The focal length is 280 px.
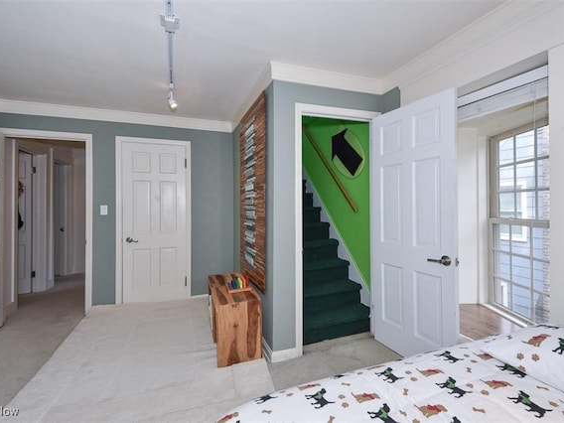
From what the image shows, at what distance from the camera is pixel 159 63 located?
2262mm

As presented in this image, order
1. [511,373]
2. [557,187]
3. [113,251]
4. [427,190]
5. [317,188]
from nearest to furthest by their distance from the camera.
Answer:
[511,373], [557,187], [427,190], [113,251], [317,188]

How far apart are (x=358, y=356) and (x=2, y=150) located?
4074mm

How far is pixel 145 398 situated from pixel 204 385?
37 cm

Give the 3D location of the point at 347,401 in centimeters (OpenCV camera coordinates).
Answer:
(21, 62, 92)

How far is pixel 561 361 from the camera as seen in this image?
0.99 meters

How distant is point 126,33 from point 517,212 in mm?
3705

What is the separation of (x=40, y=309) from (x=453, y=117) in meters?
4.81

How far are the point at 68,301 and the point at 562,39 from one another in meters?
5.35

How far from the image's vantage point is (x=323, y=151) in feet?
12.4

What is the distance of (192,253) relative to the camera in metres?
3.79

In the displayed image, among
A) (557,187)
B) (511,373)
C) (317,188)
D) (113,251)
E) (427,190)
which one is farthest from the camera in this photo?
(317,188)

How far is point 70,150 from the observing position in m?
5.31

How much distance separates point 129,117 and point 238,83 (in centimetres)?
166

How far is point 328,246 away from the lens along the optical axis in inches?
136

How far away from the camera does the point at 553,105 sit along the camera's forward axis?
1.45 m

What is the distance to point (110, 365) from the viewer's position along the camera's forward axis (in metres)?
2.22

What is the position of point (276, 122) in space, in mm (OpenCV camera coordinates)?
(-45, -731, 2330)

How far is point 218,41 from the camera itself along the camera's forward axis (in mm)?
1980

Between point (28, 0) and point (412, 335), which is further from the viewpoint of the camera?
point (412, 335)

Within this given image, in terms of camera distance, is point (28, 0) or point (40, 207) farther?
point (40, 207)

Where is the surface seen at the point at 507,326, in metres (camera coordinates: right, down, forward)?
(2.12, 1.08, 2.67)

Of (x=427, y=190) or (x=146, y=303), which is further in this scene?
(x=146, y=303)
